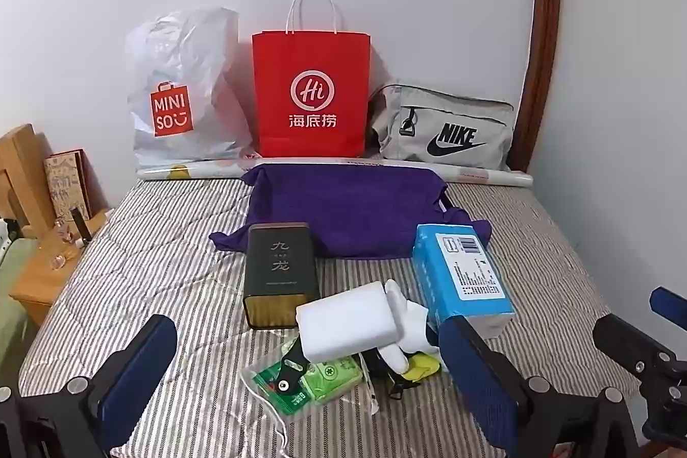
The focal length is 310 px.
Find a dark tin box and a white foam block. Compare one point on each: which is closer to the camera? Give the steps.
Dark tin box: pixel (281, 276), depth ≈ 33.0 cm
White foam block: pixel (346, 326), depth ≈ 25.0 cm
Comparison: 25.0 < 33.0
Closer: white foam block
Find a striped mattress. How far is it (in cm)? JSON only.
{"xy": [191, 230], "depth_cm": 48.7}
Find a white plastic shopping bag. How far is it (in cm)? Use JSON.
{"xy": [177, 92], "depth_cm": 51.0}
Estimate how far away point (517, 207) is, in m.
0.56
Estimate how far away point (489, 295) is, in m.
0.31
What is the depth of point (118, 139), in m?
0.72
